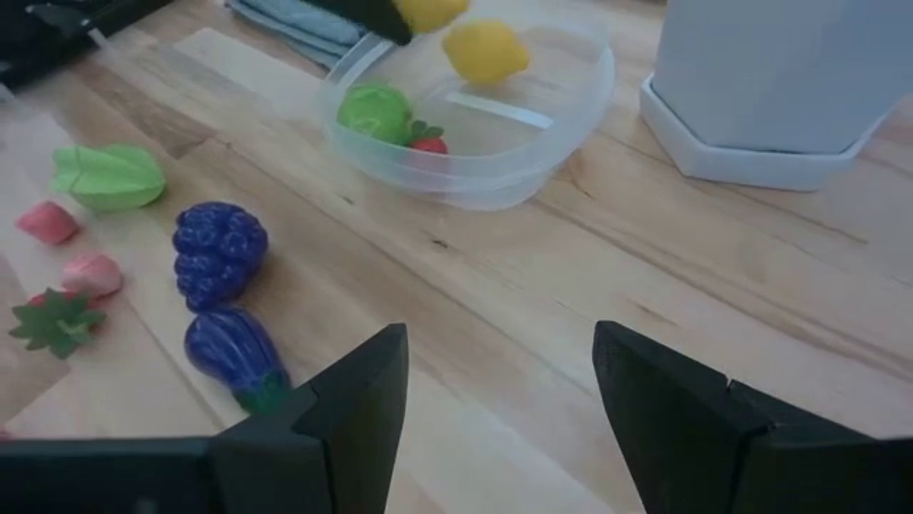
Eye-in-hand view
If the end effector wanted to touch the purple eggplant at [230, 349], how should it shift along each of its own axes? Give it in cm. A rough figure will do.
Move 12 cm left, 6 cm down and 10 cm forward.

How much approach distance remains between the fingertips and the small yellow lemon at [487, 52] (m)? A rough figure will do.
Something like 0.25 m.

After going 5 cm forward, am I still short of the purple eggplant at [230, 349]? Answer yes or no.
yes

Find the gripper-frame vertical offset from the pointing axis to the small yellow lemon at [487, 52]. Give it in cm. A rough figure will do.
Go 8 cm up.

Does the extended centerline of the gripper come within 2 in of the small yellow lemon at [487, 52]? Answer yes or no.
no

